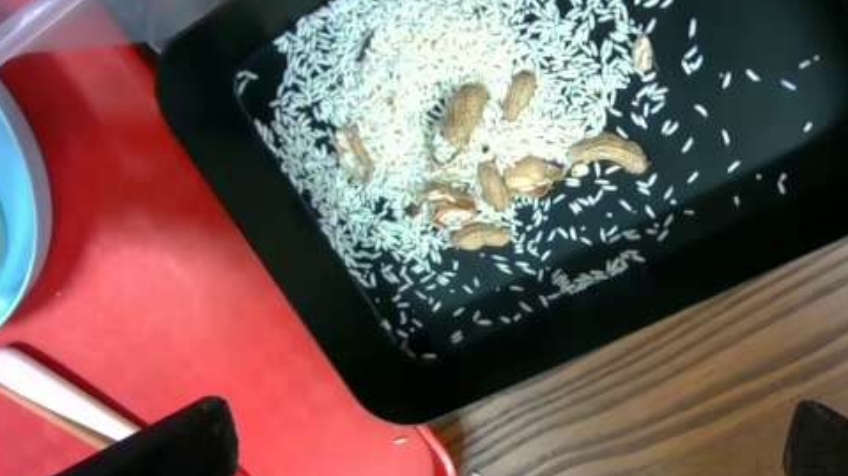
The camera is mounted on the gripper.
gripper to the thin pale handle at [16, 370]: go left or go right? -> Left
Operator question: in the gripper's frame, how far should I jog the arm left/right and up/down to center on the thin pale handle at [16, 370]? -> Left by 258 millimetres, then down by 125 millimetres
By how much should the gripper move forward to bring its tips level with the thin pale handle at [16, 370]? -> Around 162 millimetres
